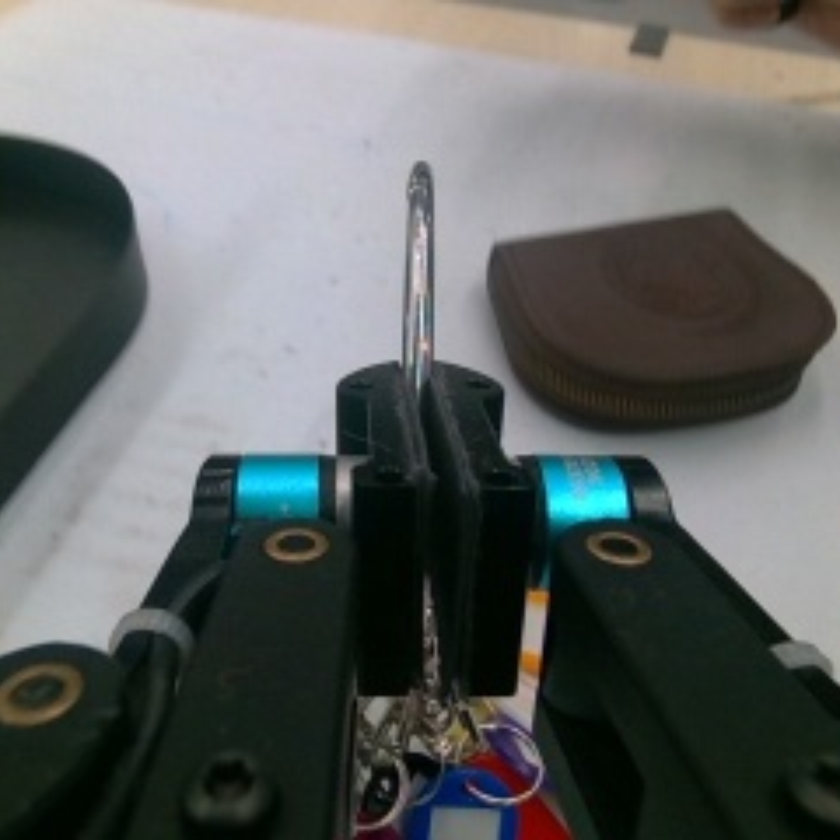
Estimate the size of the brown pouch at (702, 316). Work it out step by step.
Physical size: about 11.2 cm
Opposite edges: (505, 347), (826, 297)
Size in pixels = sqrt((826 - 505)^2 + (347 - 297)^2) = 325 px
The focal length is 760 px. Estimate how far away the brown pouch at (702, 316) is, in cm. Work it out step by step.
Distance from the camera = focal length * physical size / size in pixels = 760 * 11.2 / 325 = 26.2 cm
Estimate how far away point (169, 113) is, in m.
0.387
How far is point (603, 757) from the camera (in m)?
0.073
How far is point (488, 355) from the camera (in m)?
0.274
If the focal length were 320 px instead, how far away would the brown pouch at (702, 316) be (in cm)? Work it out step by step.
Distance from the camera = focal length * physical size / size in pixels = 320 * 11.2 / 325 = 11.0 cm
